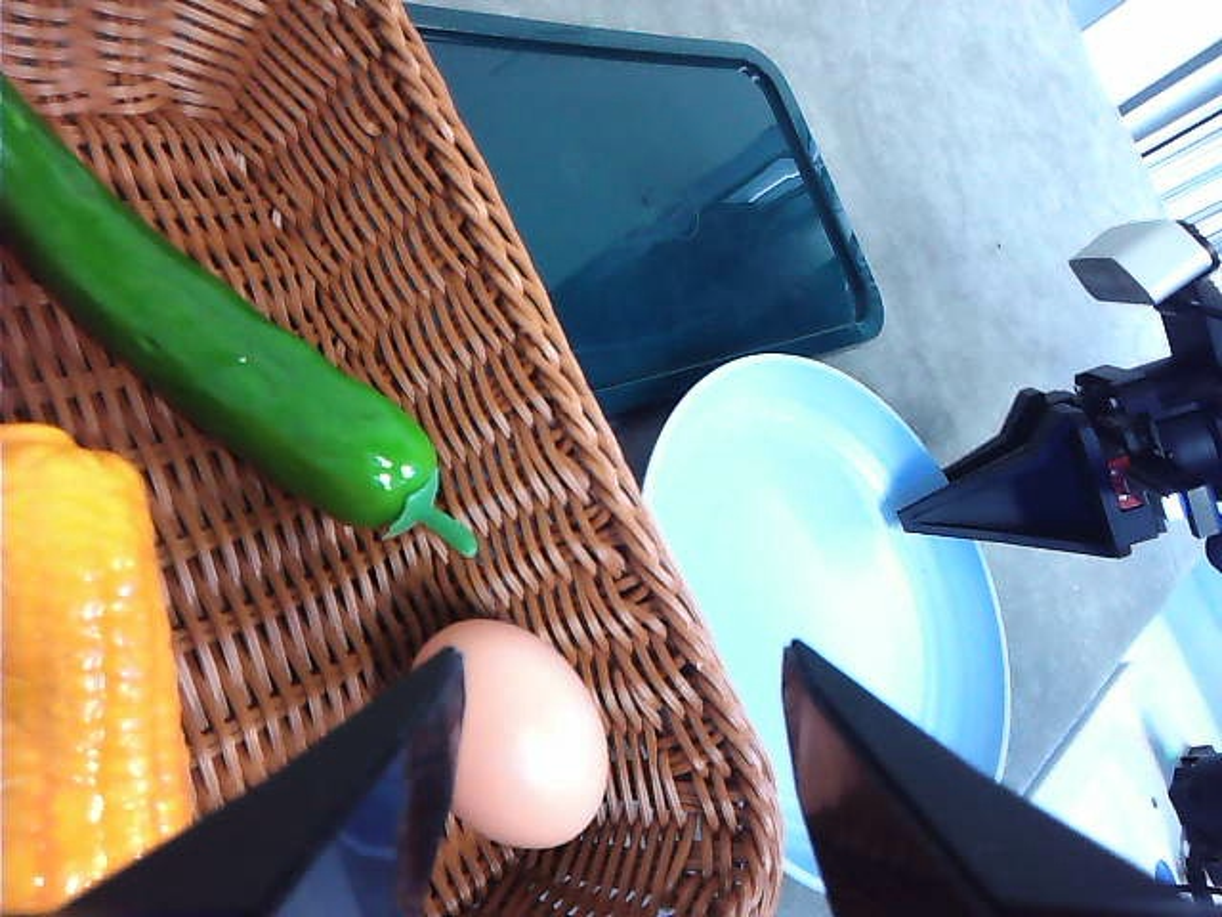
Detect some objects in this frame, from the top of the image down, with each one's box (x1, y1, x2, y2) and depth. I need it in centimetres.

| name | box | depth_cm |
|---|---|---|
| brown wicker basket | [0, 0, 781, 917] | 25.0 |
| dark green tray | [409, 6, 882, 413] | 38.4 |
| light blue plate | [643, 355, 1010, 888] | 36.3 |
| yellow corn cob | [0, 424, 193, 911] | 14.9 |
| pink egg | [416, 619, 609, 848] | 20.6 |

